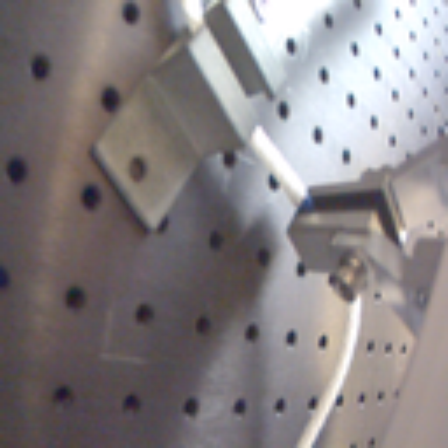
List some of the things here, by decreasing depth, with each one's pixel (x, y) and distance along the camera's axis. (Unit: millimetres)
- metal bracket: [194, 106]; 113 mm
- metal bracket: [236, 26]; 107 mm

